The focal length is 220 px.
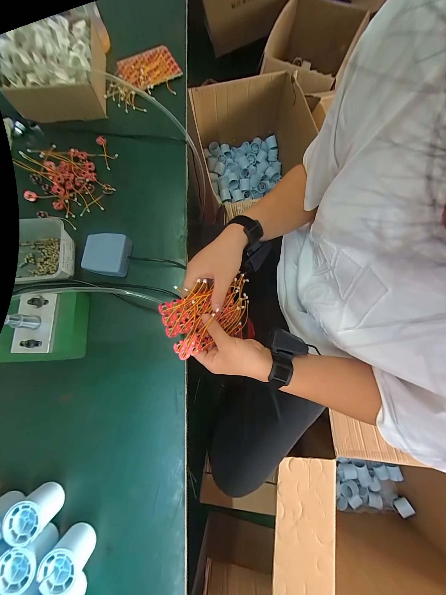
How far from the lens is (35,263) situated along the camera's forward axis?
1.446 feet

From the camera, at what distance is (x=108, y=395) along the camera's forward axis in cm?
41.2

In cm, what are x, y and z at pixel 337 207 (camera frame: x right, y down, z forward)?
(15.6, -12.3, 30.1)

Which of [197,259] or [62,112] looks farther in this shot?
[62,112]

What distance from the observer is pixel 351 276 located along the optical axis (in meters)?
0.322

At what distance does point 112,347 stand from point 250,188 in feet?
3.459

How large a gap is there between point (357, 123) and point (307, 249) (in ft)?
0.790

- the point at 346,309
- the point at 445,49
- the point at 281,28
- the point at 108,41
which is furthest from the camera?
the point at 281,28

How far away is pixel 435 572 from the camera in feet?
2.283

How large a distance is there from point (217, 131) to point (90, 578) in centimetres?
147.3

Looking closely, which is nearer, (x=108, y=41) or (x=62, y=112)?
(x=62, y=112)

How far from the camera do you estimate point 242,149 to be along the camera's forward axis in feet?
3.898

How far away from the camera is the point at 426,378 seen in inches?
9.17

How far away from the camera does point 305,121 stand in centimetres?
109.9

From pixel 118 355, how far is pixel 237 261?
29.6 centimetres

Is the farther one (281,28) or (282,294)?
(281,28)

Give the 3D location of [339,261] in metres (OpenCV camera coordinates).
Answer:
(0.180, -0.056, 0.340)

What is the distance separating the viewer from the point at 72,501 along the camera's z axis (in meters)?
0.366

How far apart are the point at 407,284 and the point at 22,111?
2.540 ft

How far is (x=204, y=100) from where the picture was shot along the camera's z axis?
89.8cm

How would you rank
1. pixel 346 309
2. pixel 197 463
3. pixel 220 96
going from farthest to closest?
pixel 197 463 > pixel 220 96 > pixel 346 309

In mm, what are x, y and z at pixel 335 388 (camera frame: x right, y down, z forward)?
(178, 143, 347)

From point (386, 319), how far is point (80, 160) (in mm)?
639
